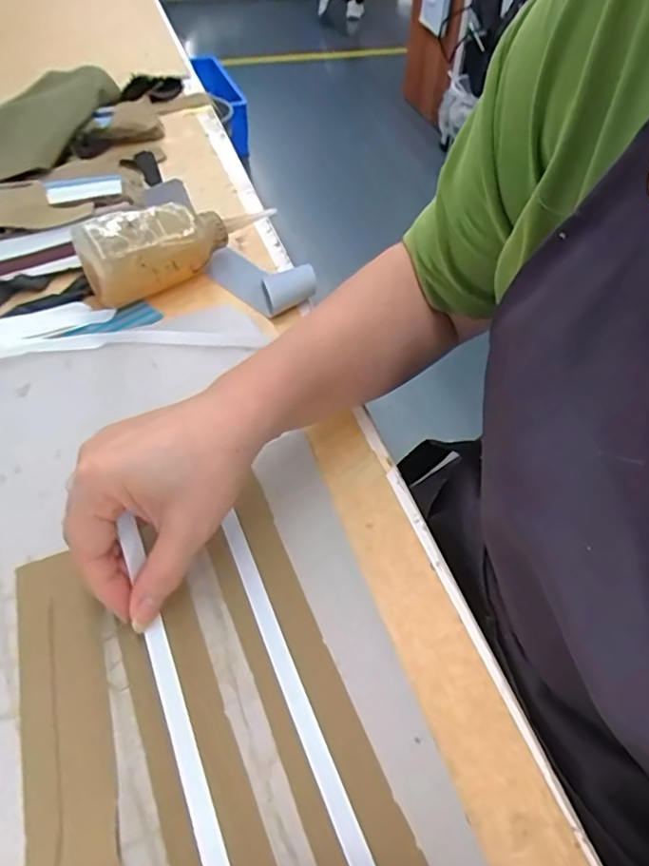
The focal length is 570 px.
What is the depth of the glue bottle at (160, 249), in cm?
47.9
